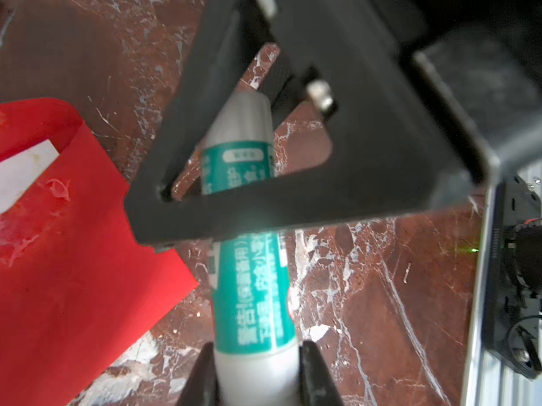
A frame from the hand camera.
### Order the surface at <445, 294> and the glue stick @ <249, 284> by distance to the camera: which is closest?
the glue stick @ <249, 284>

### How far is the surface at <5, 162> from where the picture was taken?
0.141 m

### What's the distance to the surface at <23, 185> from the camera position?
0.143 m

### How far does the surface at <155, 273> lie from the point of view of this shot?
0.166 m

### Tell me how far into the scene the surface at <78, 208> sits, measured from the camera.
0.153 m

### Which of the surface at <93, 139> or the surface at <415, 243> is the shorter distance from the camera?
the surface at <93, 139>

